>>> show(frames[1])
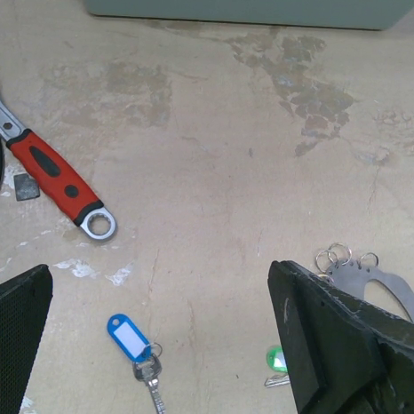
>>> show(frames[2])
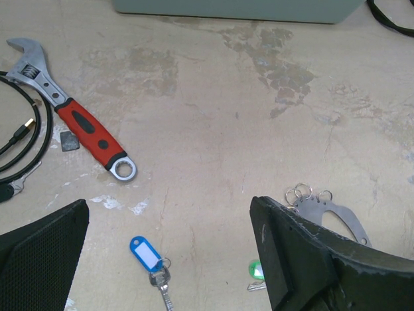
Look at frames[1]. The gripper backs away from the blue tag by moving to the right.
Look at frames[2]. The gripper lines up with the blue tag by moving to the left.
